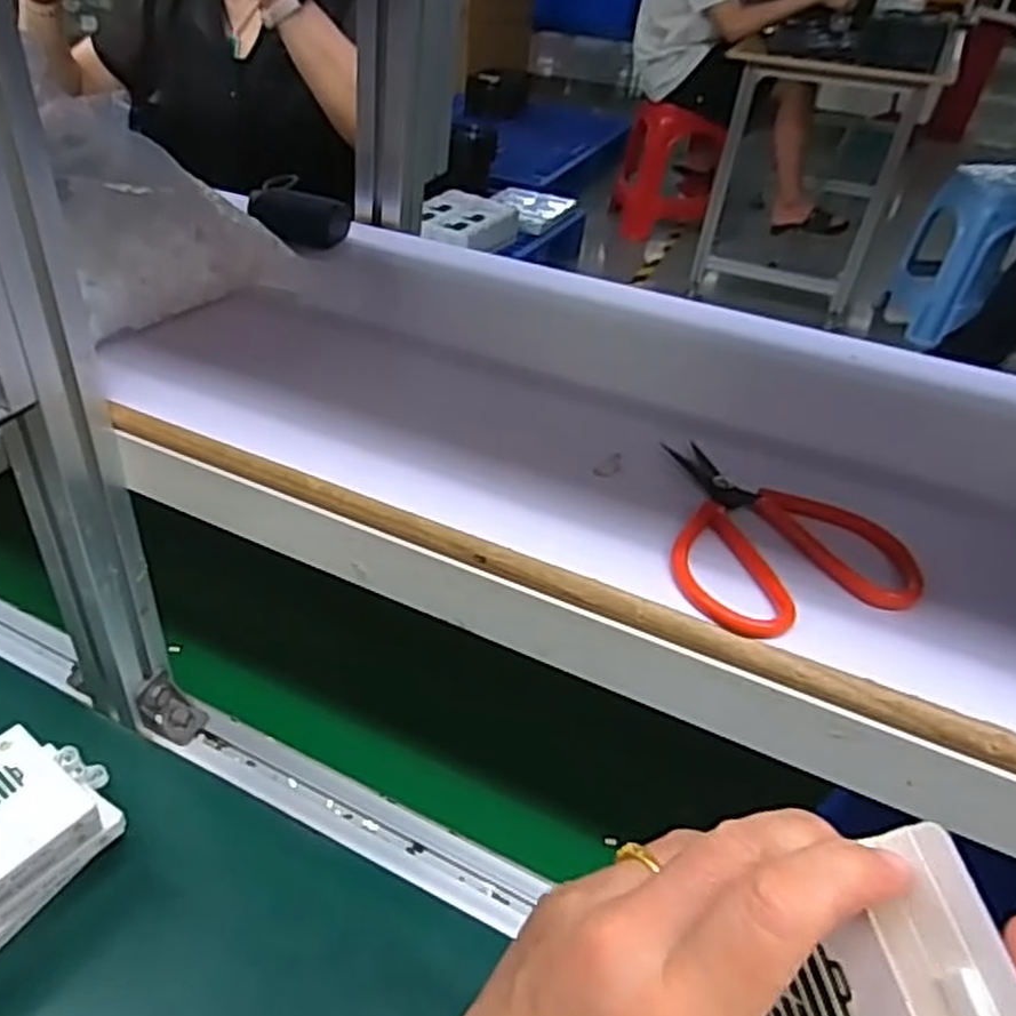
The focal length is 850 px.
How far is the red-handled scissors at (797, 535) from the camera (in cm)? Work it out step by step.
Edge pixels: (664, 450), (916, 561)
True size parallel to the image plane ≈ 12.3 cm
Apparent size = √((916 - 664)² + (561 - 450)²) = 275 px
Distance from the camera = focal length · true size / apparent size = 850 · 12.3 / 275 = 38.0 cm
